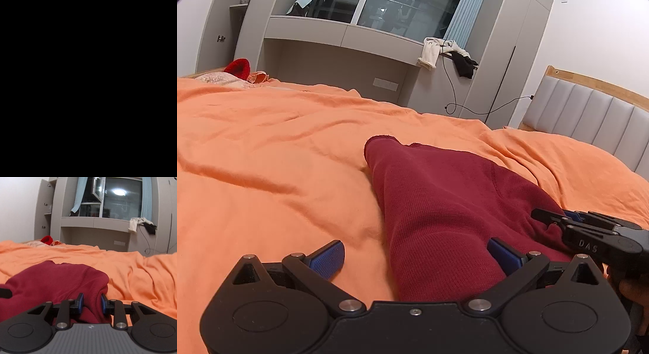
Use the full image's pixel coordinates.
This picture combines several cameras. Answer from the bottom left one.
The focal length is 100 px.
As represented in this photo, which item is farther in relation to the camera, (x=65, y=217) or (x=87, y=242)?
(x=87, y=242)

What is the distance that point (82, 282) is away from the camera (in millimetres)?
201

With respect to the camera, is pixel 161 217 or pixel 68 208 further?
pixel 68 208

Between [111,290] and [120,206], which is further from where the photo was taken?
[120,206]

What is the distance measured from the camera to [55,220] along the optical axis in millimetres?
1961

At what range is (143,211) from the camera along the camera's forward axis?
1.76 meters

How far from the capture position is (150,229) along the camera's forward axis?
1.42 metres

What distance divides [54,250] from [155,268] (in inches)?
22.51

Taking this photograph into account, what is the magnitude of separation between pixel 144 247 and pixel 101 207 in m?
1.49

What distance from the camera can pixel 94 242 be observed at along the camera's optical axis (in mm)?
2357

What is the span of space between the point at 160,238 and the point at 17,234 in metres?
2.68

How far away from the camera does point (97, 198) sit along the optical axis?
76.65 inches

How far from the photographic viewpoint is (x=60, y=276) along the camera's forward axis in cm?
21.7

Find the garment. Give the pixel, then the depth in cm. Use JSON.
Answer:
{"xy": [56, 280], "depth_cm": 20.7}

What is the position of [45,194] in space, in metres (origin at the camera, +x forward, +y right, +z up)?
(1.844, -1.046, 1.729)

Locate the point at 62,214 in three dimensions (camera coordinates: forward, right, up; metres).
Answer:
(1.920, -0.552, 1.098)

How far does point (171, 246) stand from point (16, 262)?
7.053 ft

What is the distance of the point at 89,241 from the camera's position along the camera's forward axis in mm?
2384
